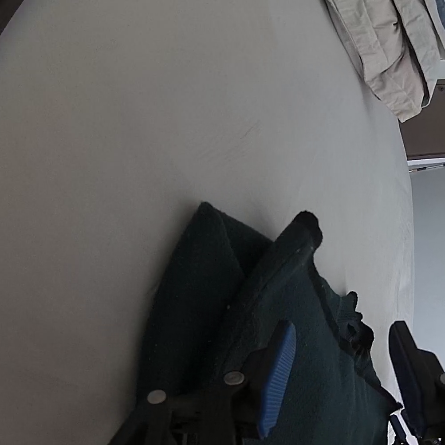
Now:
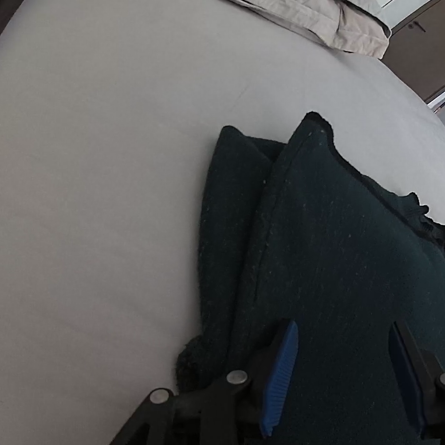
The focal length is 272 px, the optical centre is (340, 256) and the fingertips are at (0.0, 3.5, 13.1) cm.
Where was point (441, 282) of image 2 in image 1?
[343, 404]
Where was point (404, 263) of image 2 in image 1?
[318, 387]
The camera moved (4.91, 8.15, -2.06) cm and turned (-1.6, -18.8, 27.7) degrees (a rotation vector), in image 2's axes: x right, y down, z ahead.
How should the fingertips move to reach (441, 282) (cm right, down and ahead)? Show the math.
Match in image 1: (343, 404)
Lens distortion: too large to triangulate
Estimated depth ≈ 26.8 cm
Right of the camera ≈ 10.4 cm
Down from the camera ≈ 2.8 cm
Offset = (right, down, depth) - fingertips = (10.4, 2.8, 26.8) - (0.0, 3.5, 13.1) = (10.4, -0.7, 13.7) cm
Between the fingers? no
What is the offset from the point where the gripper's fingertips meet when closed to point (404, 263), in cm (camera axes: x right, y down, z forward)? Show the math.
Match in image 1: (318, 387)
Lens distortion: too large to triangulate
Estimated depth ≈ 23.1 cm
Right of the camera = (x - centre x) × depth / focal length = (404 - 340) × 23.1 / 272 = 5.4 cm
Down from the camera = (y - centre y) × depth / focal length = (263 - 256) × 23.1 / 272 = 0.6 cm
Offset = (right, down, depth) - fingertips = (5.4, 0.6, 23.1) - (0.0, 3.5, 13.1) = (5.4, -2.9, 10.0) cm
Between the fingers? no
